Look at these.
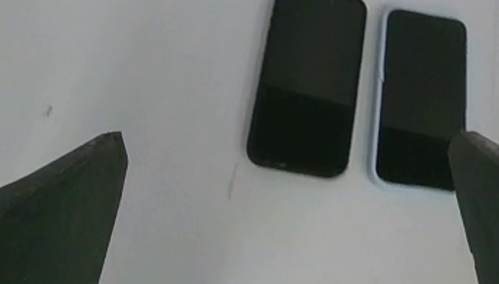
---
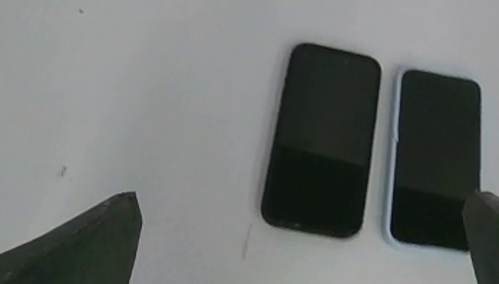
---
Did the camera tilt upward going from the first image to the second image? yes
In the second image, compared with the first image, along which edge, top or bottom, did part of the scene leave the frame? bottom
